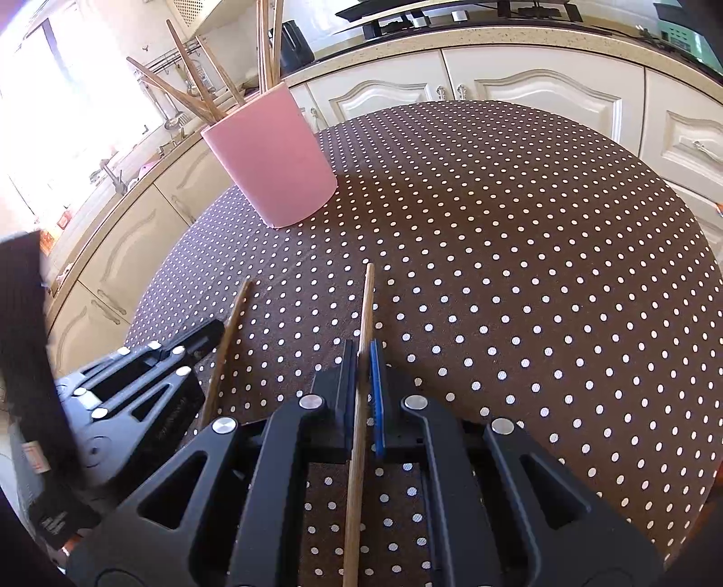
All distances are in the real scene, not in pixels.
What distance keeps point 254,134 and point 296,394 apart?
17.5 cm

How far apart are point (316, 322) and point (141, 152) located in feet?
5.069

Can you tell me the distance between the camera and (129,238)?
68.1 centimetres

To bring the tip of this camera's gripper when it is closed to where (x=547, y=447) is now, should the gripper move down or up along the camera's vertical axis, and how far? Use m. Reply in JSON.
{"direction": "down", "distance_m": 0.030}

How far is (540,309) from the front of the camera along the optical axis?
11.3 centimetres

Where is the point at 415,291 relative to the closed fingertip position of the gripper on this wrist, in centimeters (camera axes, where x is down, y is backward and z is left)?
(-2.9, -1.8, -2.7)

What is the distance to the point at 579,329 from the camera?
99mm

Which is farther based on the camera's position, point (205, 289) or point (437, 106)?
point (437, 106)

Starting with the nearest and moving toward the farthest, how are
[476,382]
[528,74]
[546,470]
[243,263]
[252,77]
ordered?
1. [546,470]
2. [476,382]
3. [243,263]
4. [528,74]
5. [252,77]

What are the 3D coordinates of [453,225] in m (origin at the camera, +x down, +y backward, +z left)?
(-0.033, -0.167, -0.056)

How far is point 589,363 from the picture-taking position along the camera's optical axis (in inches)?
3.45

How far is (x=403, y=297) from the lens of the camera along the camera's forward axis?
14.8 centimetres

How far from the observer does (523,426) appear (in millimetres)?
86

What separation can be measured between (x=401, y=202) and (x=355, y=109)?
1.990 ft

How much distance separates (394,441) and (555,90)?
1.921 ft

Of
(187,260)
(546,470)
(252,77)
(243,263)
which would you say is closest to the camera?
(546,470)

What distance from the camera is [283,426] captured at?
0.218 feet

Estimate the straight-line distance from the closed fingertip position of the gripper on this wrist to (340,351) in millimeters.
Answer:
18

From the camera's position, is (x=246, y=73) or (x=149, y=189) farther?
(x=246, y=73)

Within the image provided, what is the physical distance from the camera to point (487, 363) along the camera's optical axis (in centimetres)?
11.0

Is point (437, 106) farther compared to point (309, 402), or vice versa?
point (437, 106)

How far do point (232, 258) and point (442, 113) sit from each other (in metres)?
0.287

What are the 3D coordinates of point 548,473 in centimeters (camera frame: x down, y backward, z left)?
(4.8, -4.4, -4.5)

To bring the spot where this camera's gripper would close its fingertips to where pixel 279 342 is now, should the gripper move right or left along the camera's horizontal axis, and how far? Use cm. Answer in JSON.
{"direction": "left", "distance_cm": 5.3}

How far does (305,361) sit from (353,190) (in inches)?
6.03

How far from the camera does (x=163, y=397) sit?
75 mm

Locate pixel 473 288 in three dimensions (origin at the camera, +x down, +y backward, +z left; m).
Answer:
(0.005, -0.135, -0.056)
